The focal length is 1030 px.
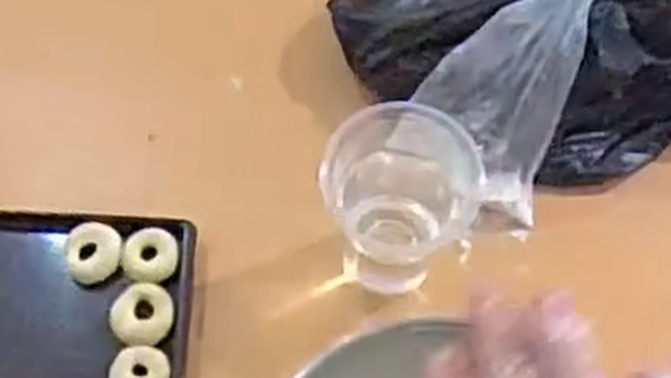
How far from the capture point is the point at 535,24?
2.050 ft

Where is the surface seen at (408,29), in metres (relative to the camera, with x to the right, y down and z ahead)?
(0.050, -0.110, 0.710)

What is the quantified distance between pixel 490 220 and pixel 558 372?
16.72 inches

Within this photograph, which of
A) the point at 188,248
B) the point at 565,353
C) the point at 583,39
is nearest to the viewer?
the point at 565,353

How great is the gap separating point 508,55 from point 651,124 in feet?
0.412

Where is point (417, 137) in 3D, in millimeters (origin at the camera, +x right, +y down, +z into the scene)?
(55, -35, 702)

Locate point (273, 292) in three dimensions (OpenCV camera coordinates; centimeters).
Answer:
(-4.1, 6.8, 68.2)

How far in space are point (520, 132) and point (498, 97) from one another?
0.029 m

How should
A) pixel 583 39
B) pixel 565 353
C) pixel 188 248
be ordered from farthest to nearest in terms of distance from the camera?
pixel 188 248, pixel 583 39, pixel 565 353

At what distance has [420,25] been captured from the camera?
2.326 ft

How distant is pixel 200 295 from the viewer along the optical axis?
67.2cm

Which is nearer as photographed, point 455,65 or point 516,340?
point 516,340

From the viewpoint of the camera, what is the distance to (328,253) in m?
0.698

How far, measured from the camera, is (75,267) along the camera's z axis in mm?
667

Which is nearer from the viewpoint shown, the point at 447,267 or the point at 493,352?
the point at 493,352

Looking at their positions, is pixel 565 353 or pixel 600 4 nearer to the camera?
pixel 565 353

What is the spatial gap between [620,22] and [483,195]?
143 millimetres

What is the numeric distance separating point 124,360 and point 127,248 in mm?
75

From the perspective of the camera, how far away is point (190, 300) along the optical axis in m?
0.670

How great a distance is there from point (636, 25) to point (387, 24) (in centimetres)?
16.8

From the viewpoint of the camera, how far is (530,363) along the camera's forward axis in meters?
0.279

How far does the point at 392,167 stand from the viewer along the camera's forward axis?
58.8 cm

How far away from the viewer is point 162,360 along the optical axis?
0.647 m
